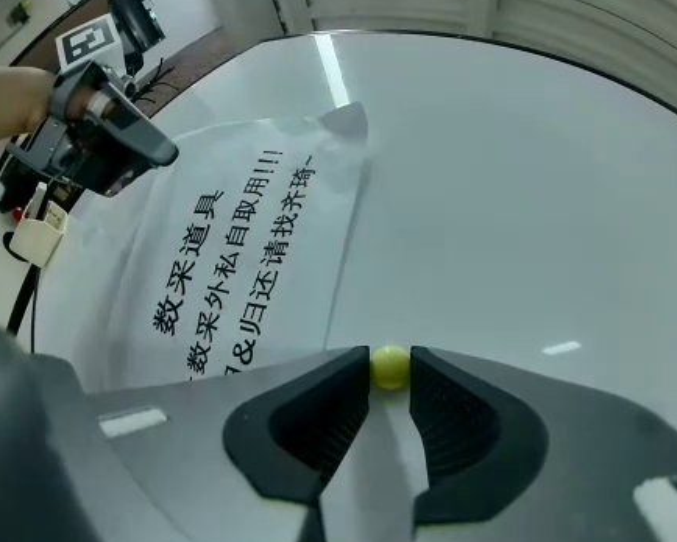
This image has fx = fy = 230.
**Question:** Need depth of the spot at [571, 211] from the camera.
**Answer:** 0.114 meters.

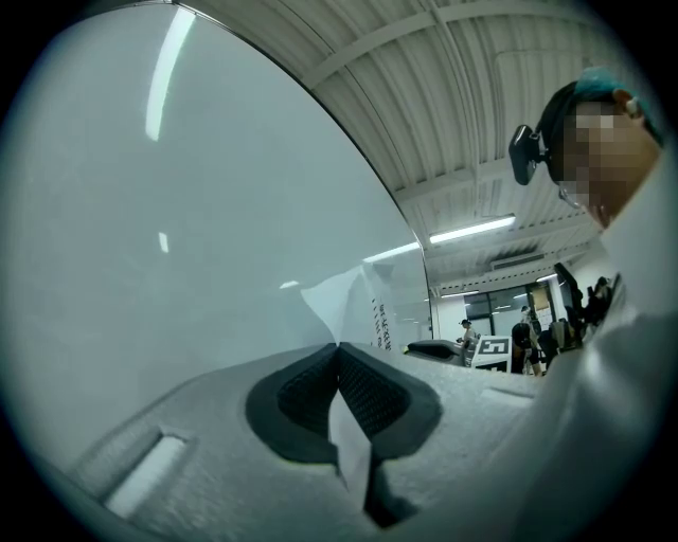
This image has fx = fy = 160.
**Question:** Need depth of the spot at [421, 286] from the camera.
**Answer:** 0.594 meters.

